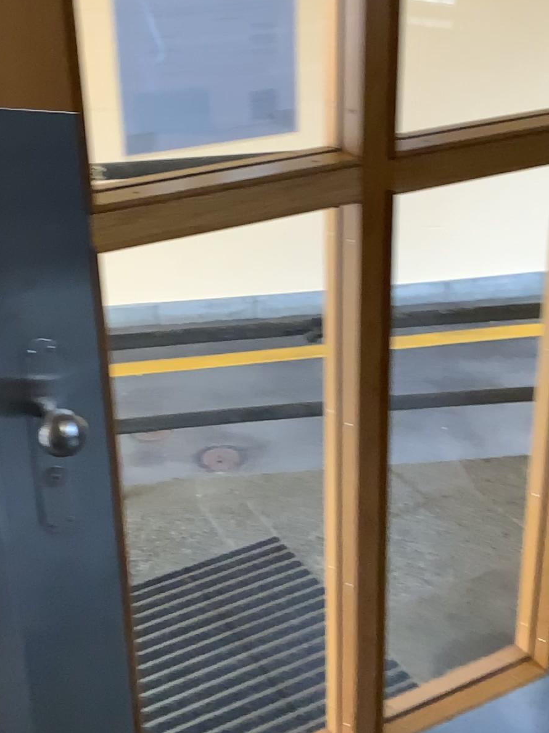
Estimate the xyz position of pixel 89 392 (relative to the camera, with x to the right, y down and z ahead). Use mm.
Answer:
(-196, 27, 1039)

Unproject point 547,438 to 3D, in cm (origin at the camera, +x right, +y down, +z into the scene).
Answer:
(41, 11, 152)

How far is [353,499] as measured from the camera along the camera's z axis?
133cm

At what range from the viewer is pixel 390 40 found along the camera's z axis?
1.09 m

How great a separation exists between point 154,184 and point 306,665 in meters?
1.38

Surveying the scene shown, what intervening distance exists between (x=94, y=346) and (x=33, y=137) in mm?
230

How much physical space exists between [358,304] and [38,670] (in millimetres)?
574

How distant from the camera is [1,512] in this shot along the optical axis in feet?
3.49

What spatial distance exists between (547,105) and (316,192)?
391 mm

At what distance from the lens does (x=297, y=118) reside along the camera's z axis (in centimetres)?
113

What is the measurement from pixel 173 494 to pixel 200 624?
60 cm

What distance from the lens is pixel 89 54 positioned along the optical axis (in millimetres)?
956

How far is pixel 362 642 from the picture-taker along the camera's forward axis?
144 centimetres

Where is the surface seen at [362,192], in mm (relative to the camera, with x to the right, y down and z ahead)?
(102, -200, 1137)

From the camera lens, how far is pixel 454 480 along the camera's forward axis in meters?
2.78

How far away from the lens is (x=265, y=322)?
257cm

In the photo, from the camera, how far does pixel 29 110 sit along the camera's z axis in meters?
0.91
